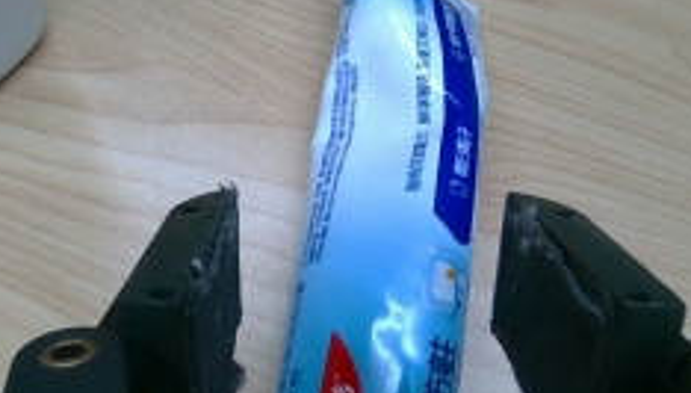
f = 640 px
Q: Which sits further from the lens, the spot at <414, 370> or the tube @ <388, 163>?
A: The tube @ <388, 163>, I'd say.
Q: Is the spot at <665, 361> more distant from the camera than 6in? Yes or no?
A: No.
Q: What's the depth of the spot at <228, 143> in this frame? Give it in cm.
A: Maybe 19.5cm.
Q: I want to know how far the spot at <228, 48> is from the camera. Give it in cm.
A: Close to 21.4cm.
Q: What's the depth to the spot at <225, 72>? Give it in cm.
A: The camera is 20.9cm from the spot at <225, 72>.
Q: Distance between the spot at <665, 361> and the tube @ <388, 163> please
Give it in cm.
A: Estimated: 9.5cm.
